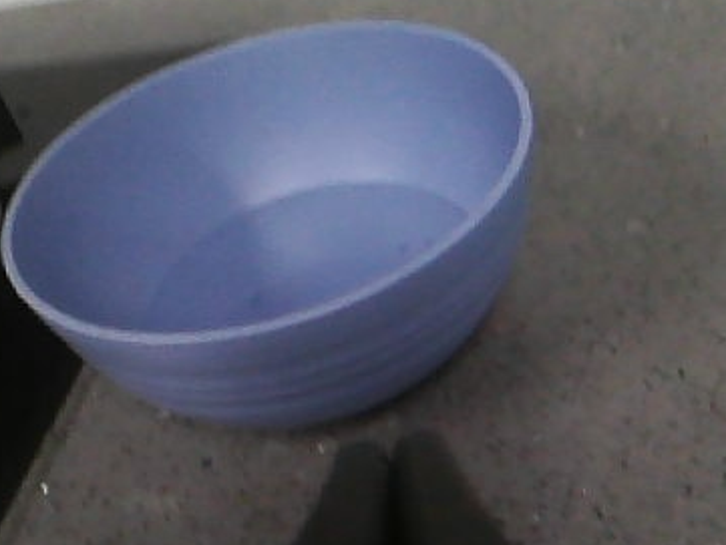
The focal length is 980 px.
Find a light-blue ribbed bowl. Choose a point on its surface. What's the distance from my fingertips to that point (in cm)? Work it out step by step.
Where the fingertips would meet: pixel (401, 510), depth ≈ 11.7 cm
Light-blue ribbed bowl: pixel (274, 232), depth ≈ 33.5 cm
Forward = object depth − fingertip depth = 33.5 − 11.7 = 21.8 cm
Right of the fingertips ≈ -4.2 cm
Down from the fingertips ≈ -3.5 cm
Total distance = √(forward² + right² + down²) = √(21.8² + (-4.2)² + (-3.5)²) = 22.5 cm
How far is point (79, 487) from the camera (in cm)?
28.8
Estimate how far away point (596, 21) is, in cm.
43.5
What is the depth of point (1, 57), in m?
0.549
